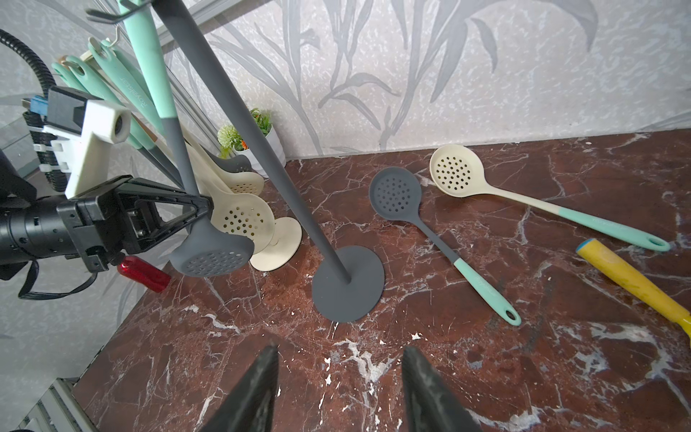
[request] Please report the left/right offset of the mint-green handle @ x=486, y=290 from the gripper. (Unit: inches)
[reply] 8.2 inches right
[request] How far forward along the tool axis does the mint-green handle @ x=486, y=290 sit relative to the gripper's fingertips, in inches?
[reply] roughly 8.0 inches
